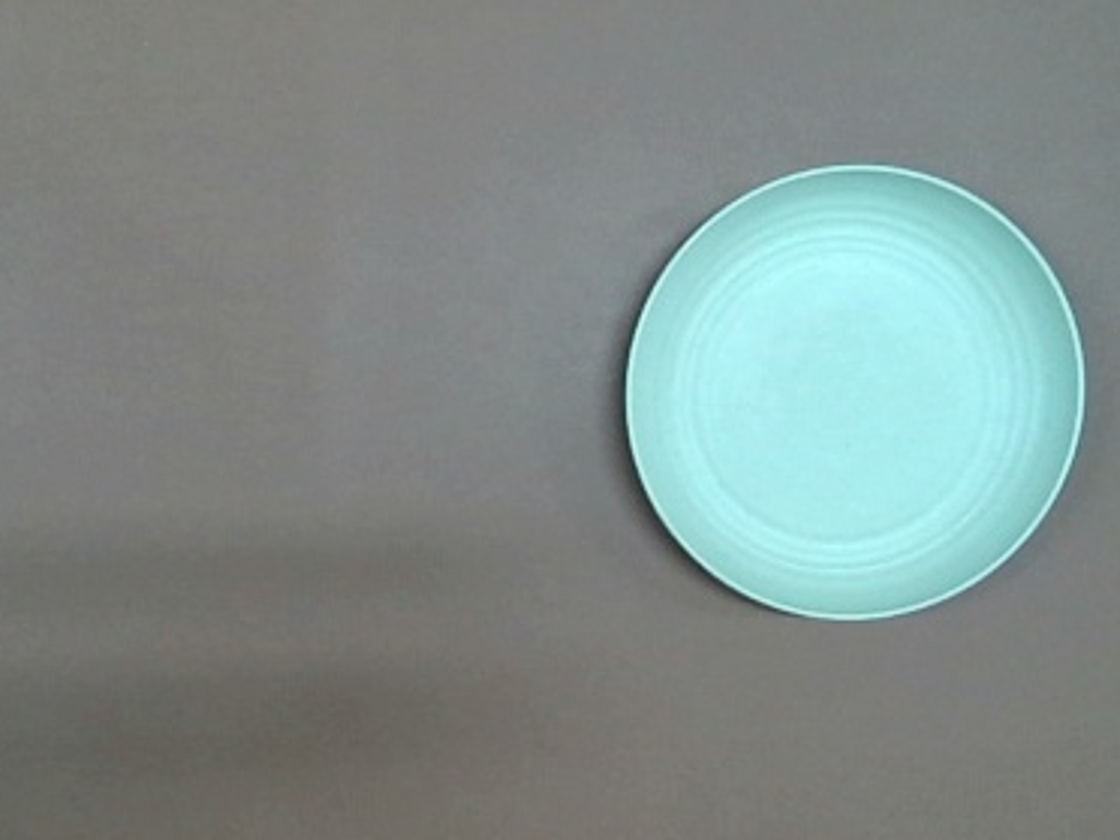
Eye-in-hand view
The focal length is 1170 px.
Wider than 300 mm? I mean the green plate.
(A) No
(B) Yes
(A)
